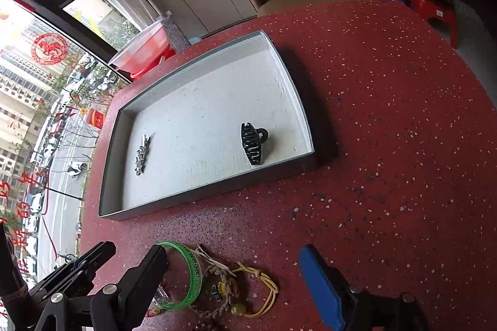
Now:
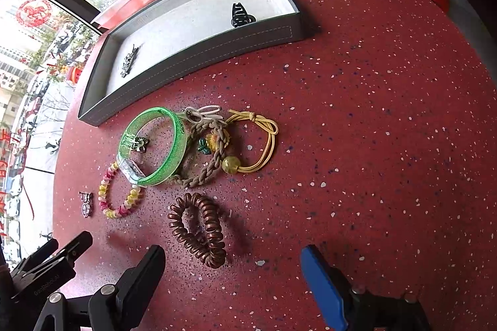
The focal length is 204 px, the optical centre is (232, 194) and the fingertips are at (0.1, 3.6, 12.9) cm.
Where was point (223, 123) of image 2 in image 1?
[232, 274]
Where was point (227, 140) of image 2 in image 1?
[235, 291]
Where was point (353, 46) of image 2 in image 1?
[369, 175]
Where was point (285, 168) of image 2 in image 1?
[281, 317]
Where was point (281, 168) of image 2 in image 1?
[278, 316]
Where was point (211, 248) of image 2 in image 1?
out of view
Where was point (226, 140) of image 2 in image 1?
[234, 292]
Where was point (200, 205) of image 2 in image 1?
out of view
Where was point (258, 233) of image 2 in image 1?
out of view
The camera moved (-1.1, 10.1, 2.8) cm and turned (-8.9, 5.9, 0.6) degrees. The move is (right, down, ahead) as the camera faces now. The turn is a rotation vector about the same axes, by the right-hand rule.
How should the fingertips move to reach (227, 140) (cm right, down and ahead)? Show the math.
Match in image 1: (235, 291)
Lens distortion: too large to triangulate
Depth by eye ≈ 14.8 cm
Right of the camera = (x - centre x) · depth / focal length = (227 - 232) · 14.8 / 204 = -0.4 cm
Down from the camera = (y - centre y) · depth / focal length = (140 - 194) · 14.8 / 204 = -3.9 cm
From the fingertips = (right, down, depth) - fingertips = (-0.4, -3.9, 14.8) - (0.1, 3.6, 12.9) = (-0.5, -7.5, 1.9) cm
Is that point where the fingertips would close? no
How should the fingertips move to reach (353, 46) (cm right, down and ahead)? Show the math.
Match in image 1: (369, 175)
Lens distortion: too large to triangulate
Depth by eye ≈ 13.1 cm
Right of the camera ≈ 11.7 cm
Down from the camera ≈ -14.4 cm
From the fingertips = (right, down, depth) - fingertips = (11.7, -14.4, 13.1) - (0.1, 3.6, 12.9) = (11.6, -18.0, 0.2) cm
Is that point where the fingertips would close? no
